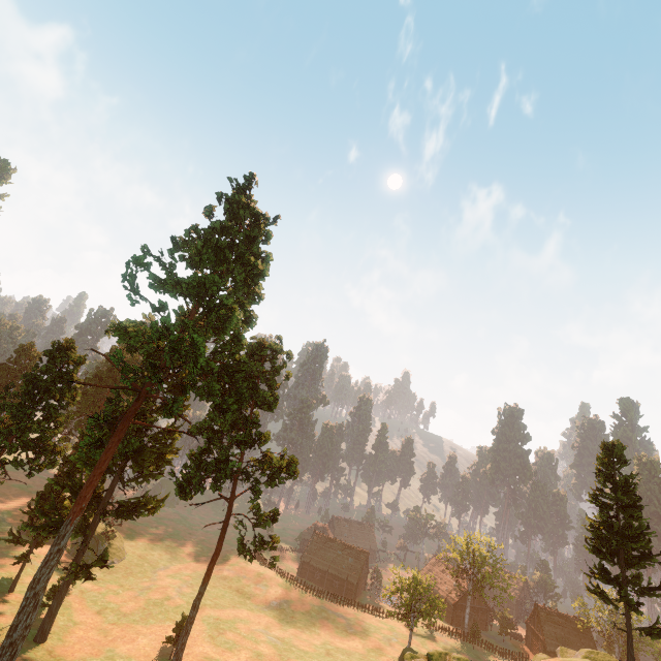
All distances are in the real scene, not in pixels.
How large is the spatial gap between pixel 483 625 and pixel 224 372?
239 ft

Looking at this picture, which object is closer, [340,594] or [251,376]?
[251,376]

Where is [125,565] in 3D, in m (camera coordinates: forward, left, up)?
(48.97, 30.38, -34.81)

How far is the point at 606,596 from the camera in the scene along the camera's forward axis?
25938 mm

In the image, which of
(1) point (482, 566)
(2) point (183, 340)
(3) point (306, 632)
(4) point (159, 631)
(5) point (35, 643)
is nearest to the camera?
(2) point (183, 340)

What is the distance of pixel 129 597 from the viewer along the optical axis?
41.2 metres

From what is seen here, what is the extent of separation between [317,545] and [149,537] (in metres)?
32.7

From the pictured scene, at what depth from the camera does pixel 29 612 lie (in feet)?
69.5

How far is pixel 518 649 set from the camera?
59.3 m

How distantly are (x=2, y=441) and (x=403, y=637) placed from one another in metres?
58.0

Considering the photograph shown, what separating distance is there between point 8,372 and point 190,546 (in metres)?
43.3

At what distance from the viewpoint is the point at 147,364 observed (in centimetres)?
3241

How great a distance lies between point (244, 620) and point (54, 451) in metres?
31.9

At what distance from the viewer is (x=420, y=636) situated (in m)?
51.8

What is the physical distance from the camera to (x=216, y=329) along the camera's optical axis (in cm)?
2934

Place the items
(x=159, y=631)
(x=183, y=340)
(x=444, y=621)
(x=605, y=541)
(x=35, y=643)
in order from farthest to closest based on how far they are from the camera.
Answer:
(x=444, y=621)
(x=159, y=631)
(x=35, y=643)
(x=605, y=541)
(x=183, y=340)

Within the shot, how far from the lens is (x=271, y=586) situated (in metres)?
53.0

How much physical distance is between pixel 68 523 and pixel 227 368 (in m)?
15.1

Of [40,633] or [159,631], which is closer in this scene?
[40,633]

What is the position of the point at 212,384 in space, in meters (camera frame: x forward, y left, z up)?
(26.69, 9.55, -4.38)

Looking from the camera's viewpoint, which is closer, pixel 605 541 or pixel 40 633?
pixel 605 541

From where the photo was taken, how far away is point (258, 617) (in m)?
45.1

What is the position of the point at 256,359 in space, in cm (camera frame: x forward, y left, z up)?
(3541, 791, -315)
